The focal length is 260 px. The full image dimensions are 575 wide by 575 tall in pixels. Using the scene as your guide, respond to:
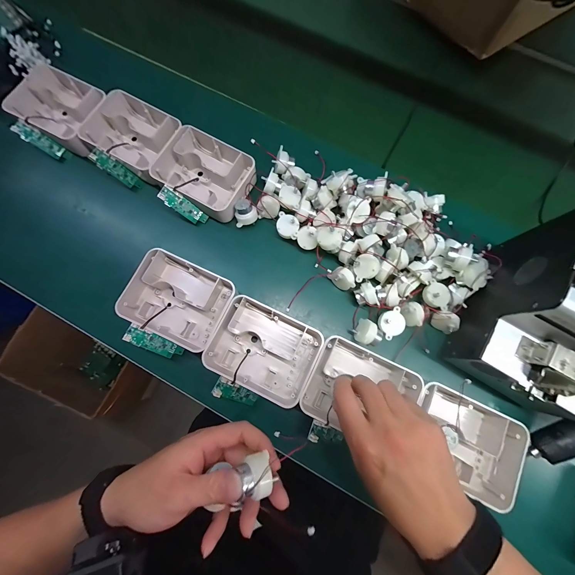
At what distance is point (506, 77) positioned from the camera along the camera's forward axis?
53.6 cm

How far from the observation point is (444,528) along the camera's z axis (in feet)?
0.652

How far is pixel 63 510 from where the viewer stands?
247mm

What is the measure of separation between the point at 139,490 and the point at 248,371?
0.155 meters

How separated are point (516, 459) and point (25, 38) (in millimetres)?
912

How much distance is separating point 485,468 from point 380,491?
20.6cm

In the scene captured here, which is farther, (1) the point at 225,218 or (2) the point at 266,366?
(1) the point at 225,218

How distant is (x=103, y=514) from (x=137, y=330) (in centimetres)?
17.4

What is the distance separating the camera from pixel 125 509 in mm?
216

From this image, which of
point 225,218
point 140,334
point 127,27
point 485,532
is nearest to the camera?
point 485,532

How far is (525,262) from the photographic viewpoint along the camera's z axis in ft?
0.962

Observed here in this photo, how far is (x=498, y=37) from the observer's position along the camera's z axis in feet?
1.496

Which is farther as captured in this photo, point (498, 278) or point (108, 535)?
point (498, 278)

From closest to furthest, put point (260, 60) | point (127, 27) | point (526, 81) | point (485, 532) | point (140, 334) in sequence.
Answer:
point (485, 532) → point (140, 334) → point (526, 81) → point (260, 60) → point (127, 27)

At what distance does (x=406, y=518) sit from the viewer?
203 mm

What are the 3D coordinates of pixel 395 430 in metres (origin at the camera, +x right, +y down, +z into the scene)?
(0.090, 0.119, 0.216)

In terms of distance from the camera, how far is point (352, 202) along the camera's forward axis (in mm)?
346

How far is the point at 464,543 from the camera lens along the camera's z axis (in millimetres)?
194

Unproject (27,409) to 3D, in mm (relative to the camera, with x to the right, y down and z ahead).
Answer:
(-954, 446, 950)

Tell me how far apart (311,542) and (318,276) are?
332 millimetres

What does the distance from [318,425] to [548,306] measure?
0.253 meters

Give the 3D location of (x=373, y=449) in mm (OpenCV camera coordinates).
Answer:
(72, 136, 216)

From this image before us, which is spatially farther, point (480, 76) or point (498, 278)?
point (480, 76)
